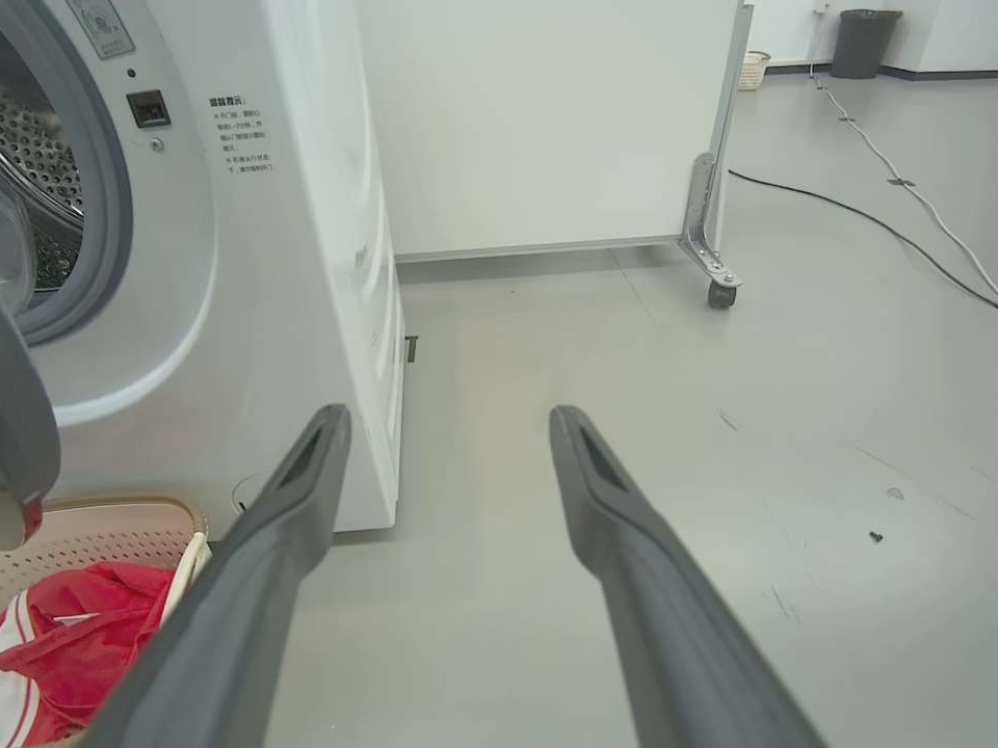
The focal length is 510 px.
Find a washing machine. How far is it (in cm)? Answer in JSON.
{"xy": [145, 250], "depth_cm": 36.7}
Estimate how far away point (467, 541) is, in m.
0.57
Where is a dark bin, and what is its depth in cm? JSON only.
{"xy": [861, 45], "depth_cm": 232.0}
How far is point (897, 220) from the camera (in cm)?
113.0
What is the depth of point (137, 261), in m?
0.37
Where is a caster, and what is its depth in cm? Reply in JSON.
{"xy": [723, 294], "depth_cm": 88.5}
